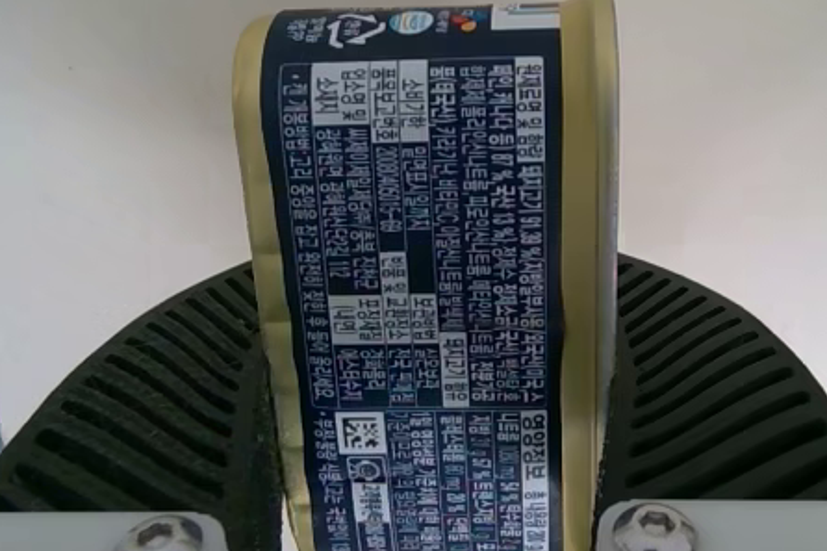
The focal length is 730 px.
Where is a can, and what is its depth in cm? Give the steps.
Location: (429, 149)
Endpoints: (256, 281), (614, 281)
Span in pixels = 614 - 256 = 358 px
Real span ~ 4.5 cm
Distance = focal length * real span / span in pixels = 730 * 4.5 / 358 = 9.2 cm
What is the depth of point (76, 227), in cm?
19.2
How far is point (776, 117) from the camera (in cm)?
19.3
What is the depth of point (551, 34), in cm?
8.5
